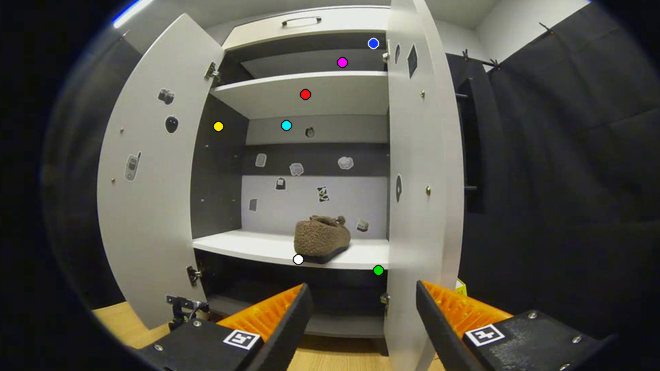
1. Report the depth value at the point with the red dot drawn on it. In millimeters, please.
~526 mm
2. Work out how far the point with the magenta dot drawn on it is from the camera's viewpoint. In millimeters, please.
~569 mm
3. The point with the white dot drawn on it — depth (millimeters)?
~391 mm
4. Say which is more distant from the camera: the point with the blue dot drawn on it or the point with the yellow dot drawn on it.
the point with the yellow dot drawn on it
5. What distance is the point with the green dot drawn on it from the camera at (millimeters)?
~644 mm
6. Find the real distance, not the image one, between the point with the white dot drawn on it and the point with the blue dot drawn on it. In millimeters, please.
~623 mm
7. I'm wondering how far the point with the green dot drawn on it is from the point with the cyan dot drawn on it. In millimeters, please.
~630 mm
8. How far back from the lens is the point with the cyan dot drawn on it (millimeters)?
~706 mm
